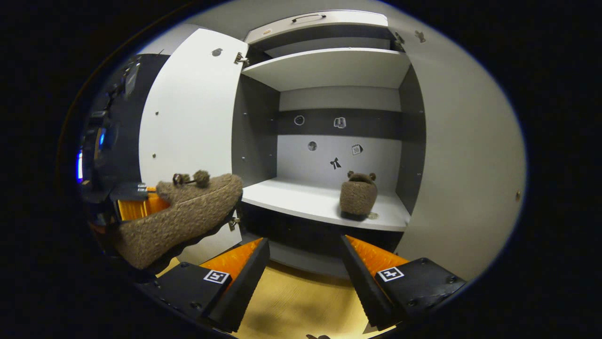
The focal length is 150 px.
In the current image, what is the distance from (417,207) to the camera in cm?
20.2

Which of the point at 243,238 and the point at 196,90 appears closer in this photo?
the point at 196,90

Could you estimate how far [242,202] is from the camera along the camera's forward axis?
0.444 meters

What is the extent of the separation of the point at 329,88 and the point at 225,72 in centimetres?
39.2

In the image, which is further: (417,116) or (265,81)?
(265,81)

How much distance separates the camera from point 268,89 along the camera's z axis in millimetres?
511

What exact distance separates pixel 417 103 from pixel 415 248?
1.178 feet

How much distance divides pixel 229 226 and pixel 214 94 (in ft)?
1.405

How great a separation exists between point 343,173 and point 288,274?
18.12 inches

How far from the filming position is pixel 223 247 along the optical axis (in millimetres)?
351

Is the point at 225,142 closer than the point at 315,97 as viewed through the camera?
Yes

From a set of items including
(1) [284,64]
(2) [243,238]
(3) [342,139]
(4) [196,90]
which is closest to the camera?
(4) [196,90]

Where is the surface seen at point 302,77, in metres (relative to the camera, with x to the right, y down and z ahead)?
(0.000, -0.393, 0.436)

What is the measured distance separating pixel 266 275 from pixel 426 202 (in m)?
0.512

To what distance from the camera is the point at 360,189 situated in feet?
0.853

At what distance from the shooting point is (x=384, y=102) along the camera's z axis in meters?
0.434

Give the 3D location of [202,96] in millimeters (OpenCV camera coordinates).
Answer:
(-253, -223, 266)

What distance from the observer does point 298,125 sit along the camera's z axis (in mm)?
574

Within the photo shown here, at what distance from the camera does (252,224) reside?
49.4 centimetres

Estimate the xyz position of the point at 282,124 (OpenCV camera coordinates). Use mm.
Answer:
(-84, -235, 597)

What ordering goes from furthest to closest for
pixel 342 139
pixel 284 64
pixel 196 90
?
1. pixel 342 139
2. pixel 284 64
3. pixel 196 90

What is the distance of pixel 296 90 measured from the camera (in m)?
0.549

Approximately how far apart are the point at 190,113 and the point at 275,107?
386 mm
